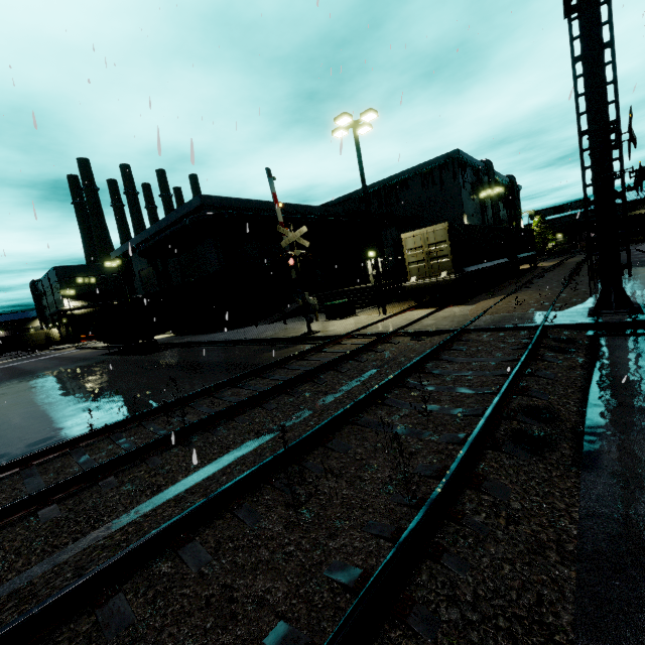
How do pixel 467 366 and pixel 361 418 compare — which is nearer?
pixel 361 418

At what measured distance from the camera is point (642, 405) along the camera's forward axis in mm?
4418

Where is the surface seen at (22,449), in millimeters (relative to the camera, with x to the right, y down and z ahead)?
(-6751, 2871, 7262)

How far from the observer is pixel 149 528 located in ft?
11.8

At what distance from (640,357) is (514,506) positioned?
5.33 meters

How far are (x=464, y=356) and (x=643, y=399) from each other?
346 centimetres

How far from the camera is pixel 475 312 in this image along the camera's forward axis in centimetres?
1258

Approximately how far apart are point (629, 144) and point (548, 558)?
10321mm

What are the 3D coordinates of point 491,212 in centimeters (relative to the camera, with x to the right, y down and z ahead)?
(2792, -1825, 5334)

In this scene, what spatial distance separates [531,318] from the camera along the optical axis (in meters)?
9.84

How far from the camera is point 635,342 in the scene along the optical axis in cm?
694

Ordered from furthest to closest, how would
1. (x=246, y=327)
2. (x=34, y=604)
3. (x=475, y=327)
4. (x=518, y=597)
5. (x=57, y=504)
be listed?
(x=246, y=327), (x=475, y=327), (x=57, y=504), (x=34, y=604), (x=518, y=597)

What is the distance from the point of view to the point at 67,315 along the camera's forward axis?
62.1 m

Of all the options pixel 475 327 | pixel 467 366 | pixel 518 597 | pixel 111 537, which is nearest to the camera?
pixel 518 597

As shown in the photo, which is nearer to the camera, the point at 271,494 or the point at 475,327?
the point at 271,494

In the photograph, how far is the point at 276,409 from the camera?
21.8ft

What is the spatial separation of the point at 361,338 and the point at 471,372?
6237mm

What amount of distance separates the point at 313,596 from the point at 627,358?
23.2 feet

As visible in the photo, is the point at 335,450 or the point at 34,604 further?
the point at 335,450

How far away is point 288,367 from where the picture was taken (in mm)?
9859

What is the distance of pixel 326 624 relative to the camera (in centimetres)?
222

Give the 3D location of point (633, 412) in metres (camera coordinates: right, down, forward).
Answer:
(4.13, 1.20, 4.29)

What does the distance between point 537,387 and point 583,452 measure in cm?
182
